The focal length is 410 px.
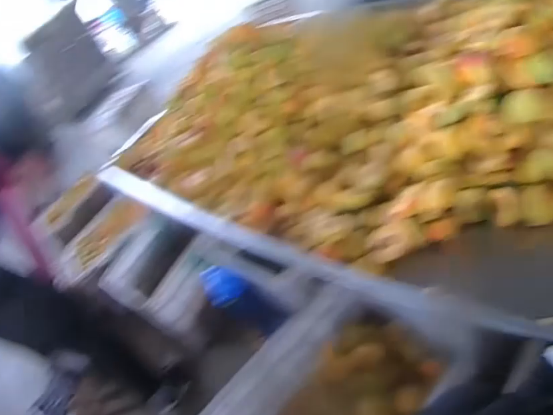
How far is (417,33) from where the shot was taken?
101.1 cm

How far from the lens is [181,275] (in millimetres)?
1192

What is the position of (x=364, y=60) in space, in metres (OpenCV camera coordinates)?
(0.220, -0.371, 0.968)

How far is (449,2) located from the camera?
3.619 ft

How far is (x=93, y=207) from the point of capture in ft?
6.146

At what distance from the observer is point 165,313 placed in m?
1.243

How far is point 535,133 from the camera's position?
1.740 feet

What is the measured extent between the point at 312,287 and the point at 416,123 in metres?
0.441

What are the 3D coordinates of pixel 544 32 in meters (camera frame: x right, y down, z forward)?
(0.420, -0.265, 0.498)

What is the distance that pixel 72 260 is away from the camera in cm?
156.2

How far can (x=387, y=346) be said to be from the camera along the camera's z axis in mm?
830

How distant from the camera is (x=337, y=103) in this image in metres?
0.938

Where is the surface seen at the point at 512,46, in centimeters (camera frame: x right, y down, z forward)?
(37.3, -24.7, 53.4)
